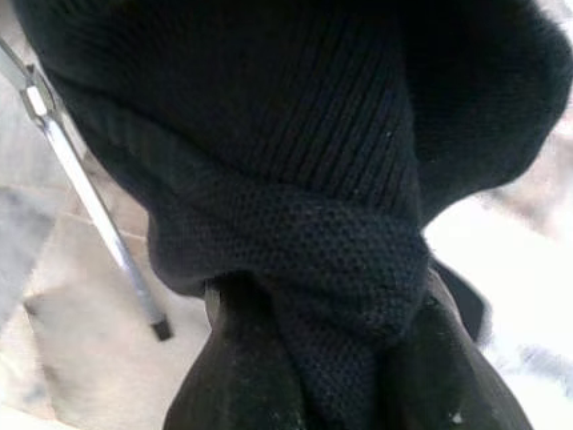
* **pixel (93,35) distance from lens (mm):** 64
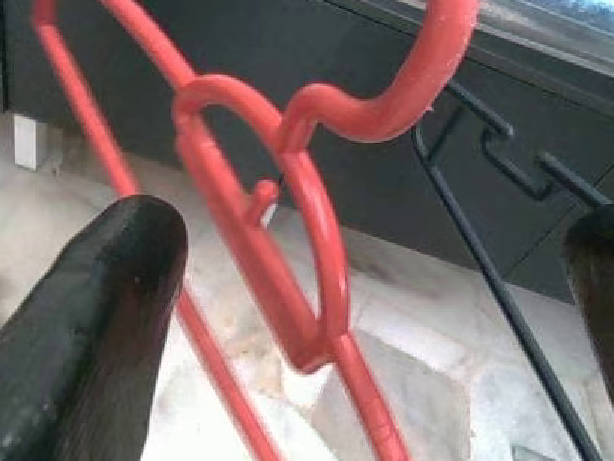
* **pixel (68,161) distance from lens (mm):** 1114
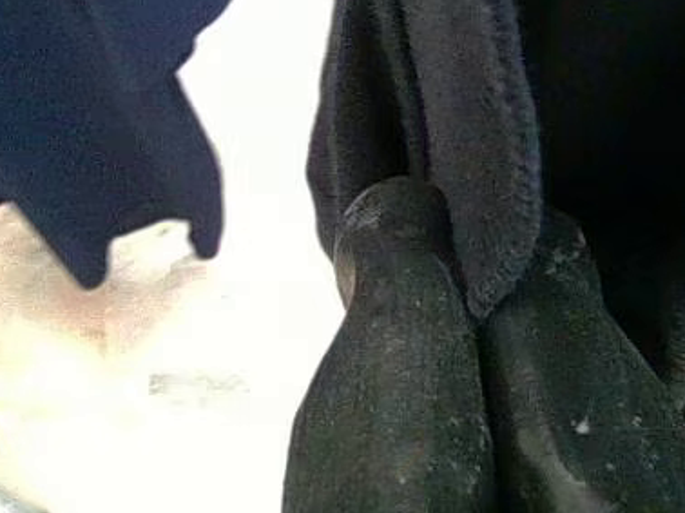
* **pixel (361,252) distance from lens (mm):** 74
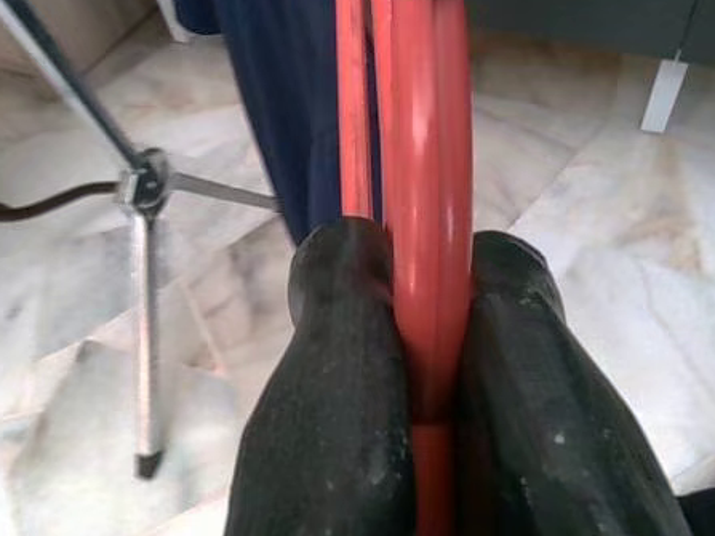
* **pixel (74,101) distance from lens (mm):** 645
